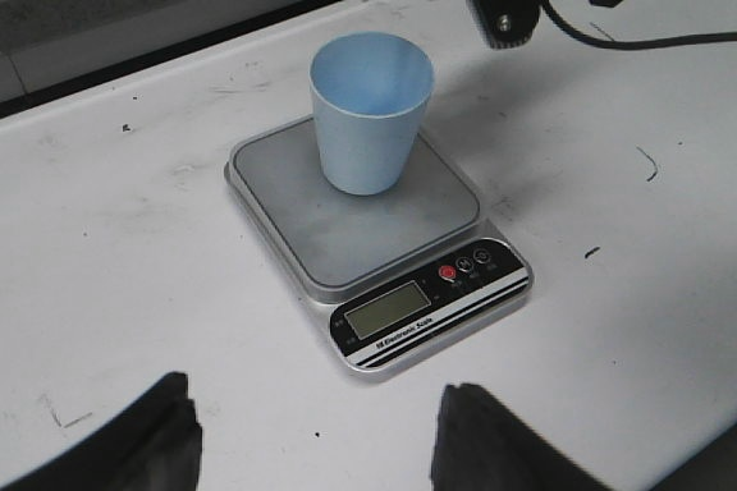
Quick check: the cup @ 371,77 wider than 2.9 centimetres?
yep
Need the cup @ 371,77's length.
approx. 10.1 centimetres
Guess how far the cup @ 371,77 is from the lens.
approx. 41.2 centimetres
